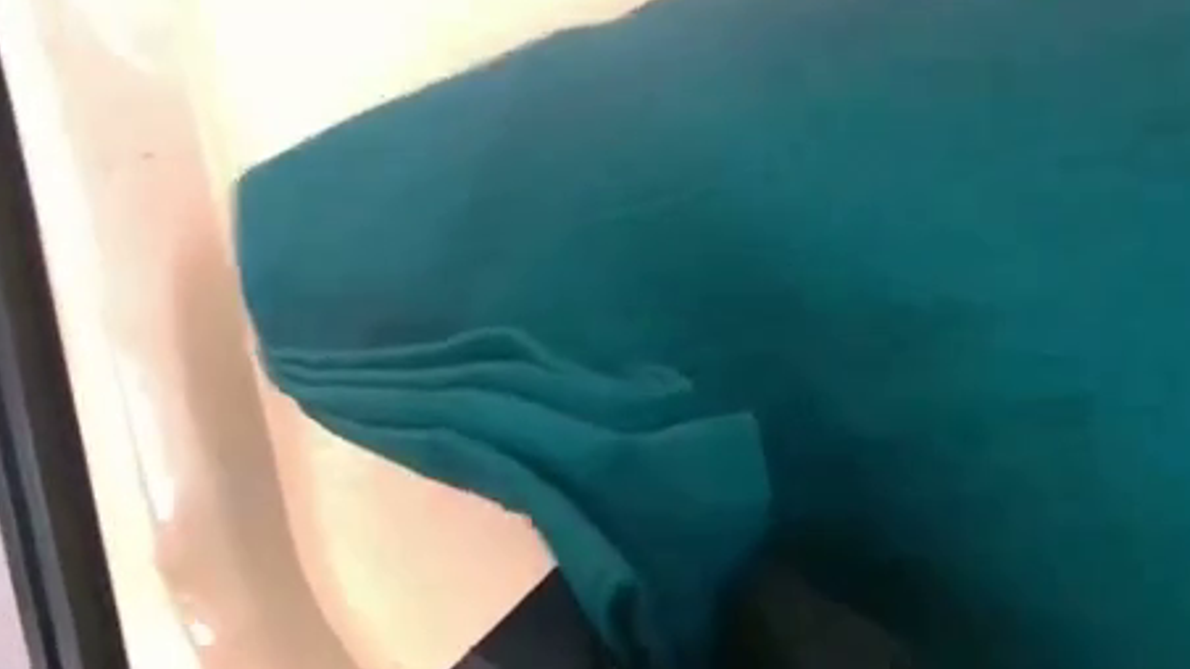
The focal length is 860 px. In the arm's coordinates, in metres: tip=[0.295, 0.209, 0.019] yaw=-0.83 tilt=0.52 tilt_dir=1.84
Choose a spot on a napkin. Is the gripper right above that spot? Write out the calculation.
Napkin: pixel (1017, 314)
Going straight down, the gripper lands at: (678, 588)
Offset right in the picture ≈ 0.037 m
Offset up in the picture ≈ 0.035 m
Picture right, in the arm's axes = (cos(yaw), sin(yaw)) = (cos(-0.83), sin(-0.83)) = (0.675, -0.738)
Picture up, in the arm's axes = (-sin(yaw), cos(yaw)) = (0.738, 0.675)
Move = offset right × picture right + offset up × picture up = 0.037 × (0.675, -0.738) + 0.035 × (0.738, 0.675) = (0.051, -0.004) m
Target = tip + move = (0.295, 0.209) + (0.051, -0.004) = (0.346, 0.205) m
Length of the move = √(0.051² + (-0.004)²) = 0.051 m
Lined up (within 0.02 m)? 0.051 ≥ 0.02, so no
